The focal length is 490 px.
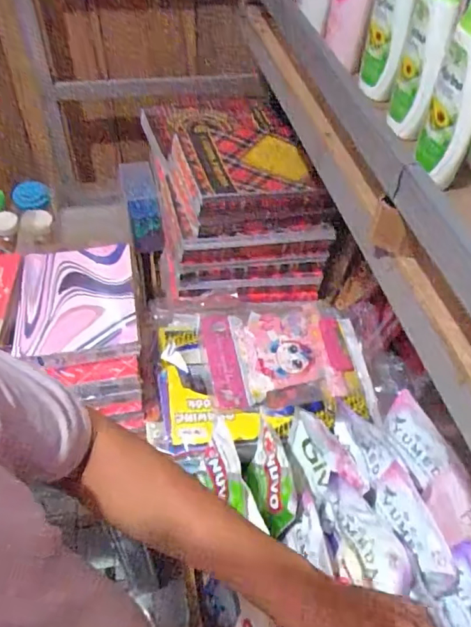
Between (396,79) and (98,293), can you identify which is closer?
(396,79)

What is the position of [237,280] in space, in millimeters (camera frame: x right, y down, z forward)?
(3, -52, 775)

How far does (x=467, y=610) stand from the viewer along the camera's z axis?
0.510 m

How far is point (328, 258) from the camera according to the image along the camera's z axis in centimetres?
81.6

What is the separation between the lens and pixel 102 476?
0.448m

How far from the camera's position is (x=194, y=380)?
0.732m

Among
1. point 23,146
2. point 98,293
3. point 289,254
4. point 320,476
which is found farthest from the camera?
point 23,146

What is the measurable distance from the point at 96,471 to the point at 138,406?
0.781 feet

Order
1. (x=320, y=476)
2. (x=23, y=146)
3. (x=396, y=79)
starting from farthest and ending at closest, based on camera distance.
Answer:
(x=23, y=146) > (x=320, y=476) > (x=396, y=79)

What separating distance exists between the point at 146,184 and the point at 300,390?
499 mm

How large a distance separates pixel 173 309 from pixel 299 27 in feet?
1.423

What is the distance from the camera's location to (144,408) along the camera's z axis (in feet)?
2.297

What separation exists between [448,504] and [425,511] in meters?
0.059

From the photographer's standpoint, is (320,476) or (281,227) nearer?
(320,476)

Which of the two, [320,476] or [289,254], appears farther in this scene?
[289,254]

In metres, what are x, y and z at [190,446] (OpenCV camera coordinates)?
(-0.062, 0.184, 0.671)

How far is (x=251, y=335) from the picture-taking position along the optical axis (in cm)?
77.2

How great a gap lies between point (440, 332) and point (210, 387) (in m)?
0.417

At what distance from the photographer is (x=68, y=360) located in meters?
0.643

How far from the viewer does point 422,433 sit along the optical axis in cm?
61.0

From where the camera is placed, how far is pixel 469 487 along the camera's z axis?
0.556 meters

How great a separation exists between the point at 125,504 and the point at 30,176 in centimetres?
80.8

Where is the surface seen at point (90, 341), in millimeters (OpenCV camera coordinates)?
(-194, 38, 656)
